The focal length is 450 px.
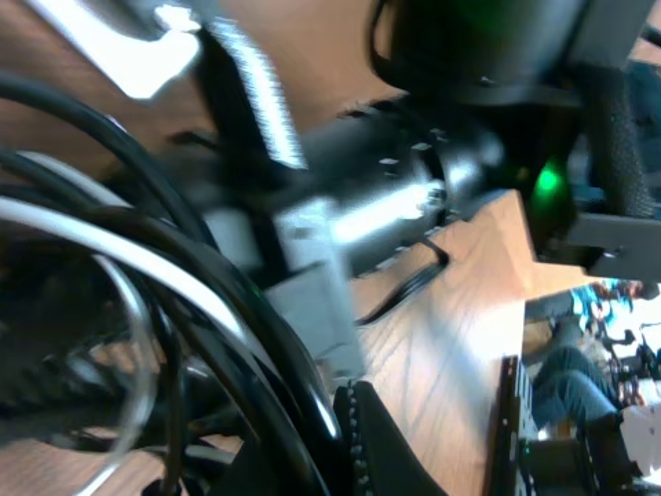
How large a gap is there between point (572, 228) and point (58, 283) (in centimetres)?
14.7

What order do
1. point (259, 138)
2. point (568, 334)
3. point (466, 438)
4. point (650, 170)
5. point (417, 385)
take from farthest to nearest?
point (568, 334) > point (466, 438) > point (417, 385) > point (650, 170) > point (259, 138)

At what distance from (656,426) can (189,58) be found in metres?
0.483

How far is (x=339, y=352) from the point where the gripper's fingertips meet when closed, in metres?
0.028

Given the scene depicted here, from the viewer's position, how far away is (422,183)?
144mm

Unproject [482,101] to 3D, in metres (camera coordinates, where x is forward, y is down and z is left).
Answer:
(0.131, -0.043, -0.044)

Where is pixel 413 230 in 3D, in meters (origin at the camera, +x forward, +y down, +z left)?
(0.150, -0.006, -0.028)

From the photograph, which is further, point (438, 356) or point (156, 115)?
point (438, 356)

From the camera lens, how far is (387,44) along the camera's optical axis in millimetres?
137

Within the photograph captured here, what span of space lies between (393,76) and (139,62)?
0.242 ft

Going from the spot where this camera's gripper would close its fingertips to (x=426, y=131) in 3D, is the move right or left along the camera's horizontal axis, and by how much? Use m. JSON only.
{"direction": "right", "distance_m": 0.032}

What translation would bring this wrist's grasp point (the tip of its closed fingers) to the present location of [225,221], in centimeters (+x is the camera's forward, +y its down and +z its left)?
(1.5, -4.0, 2.4)

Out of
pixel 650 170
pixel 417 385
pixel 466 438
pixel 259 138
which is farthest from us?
pixel 466 438

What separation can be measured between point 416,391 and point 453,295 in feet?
0.672

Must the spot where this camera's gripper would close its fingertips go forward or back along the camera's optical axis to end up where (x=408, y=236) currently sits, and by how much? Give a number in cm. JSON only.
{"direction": "forward", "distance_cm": 5.5}

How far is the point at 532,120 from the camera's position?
0.500ft

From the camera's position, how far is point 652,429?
40.2 centimetres

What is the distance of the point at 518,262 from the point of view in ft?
3.283

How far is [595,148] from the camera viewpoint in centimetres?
13.2

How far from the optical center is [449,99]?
0.133m

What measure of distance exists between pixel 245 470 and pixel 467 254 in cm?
68.8

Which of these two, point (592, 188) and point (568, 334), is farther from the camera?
point (568, 334)

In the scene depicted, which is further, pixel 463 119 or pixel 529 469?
pixel 529 469

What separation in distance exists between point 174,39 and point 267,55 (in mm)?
292

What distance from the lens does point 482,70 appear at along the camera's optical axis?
0.409ft

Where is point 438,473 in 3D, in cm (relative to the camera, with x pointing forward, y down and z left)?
(39.7, 20.1, -9.6)

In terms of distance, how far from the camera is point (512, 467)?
0.496m
